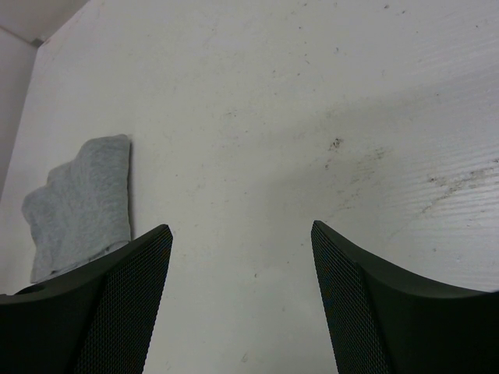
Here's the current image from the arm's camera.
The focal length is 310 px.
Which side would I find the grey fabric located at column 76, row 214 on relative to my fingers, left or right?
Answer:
left
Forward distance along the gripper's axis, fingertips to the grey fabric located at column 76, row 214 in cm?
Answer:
13.8
